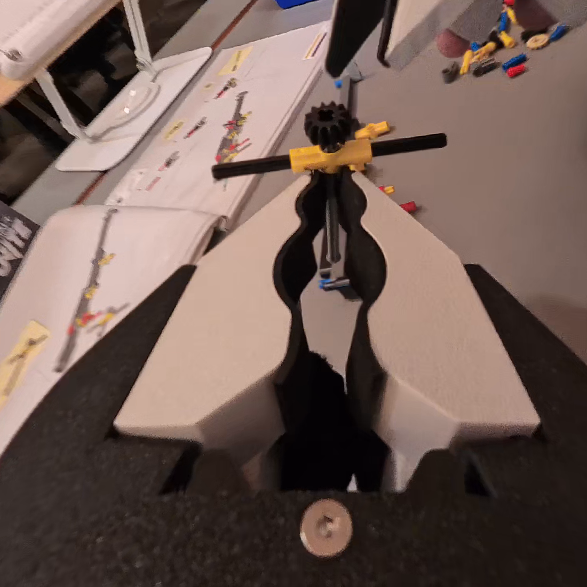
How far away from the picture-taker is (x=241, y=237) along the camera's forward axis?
10.6 centimetres

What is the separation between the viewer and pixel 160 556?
2.13 inches

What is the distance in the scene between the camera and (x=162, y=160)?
0.424 meters

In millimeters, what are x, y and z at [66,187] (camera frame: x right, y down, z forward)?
(-268, -137, 529)

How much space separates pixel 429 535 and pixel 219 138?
39.0 centimetres

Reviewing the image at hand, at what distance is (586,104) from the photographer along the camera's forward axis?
20.5cm

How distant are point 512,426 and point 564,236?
153mm

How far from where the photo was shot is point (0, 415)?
34.1 centimetres

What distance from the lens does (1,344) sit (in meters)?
0.385

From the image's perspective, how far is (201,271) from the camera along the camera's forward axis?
0.320 ft

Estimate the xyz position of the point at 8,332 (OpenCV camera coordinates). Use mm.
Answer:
(-230, 24, 387)

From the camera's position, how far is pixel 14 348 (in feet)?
1.224

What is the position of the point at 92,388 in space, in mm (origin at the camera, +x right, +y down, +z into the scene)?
(-32, 14, 76)

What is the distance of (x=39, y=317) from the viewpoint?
0.373 meters
